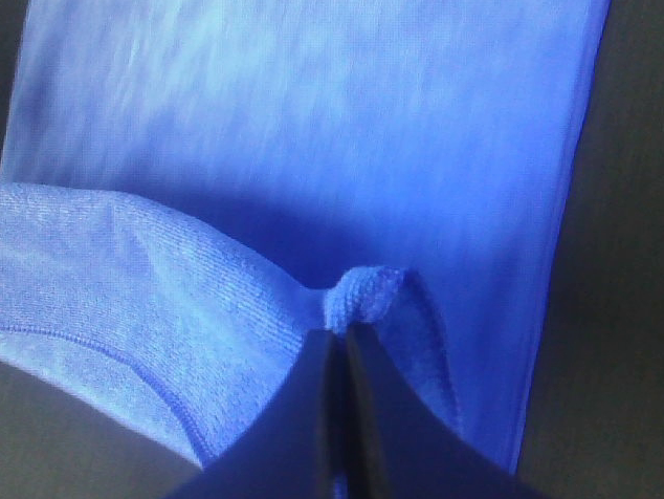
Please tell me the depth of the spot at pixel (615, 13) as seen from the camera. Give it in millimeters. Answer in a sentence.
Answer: From the viewpoint of this photo, the spot at pixel (615, 13) is 174mm away.
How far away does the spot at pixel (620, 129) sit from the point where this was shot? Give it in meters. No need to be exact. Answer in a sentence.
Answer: The distance from the camera to the spot at pixel (620, 129) is 0.18m.
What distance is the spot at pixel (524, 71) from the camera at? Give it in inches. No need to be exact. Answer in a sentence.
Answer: The spot at pixel (524, 71) is at a depth of 7in.
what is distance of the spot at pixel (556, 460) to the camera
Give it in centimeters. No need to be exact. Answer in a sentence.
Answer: Seen from the camera, the spot at pixel (556, 460) lies at a depth of 19cm.
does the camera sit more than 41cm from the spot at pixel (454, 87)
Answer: Nope.
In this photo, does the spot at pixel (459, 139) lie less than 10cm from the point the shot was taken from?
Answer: Nope.
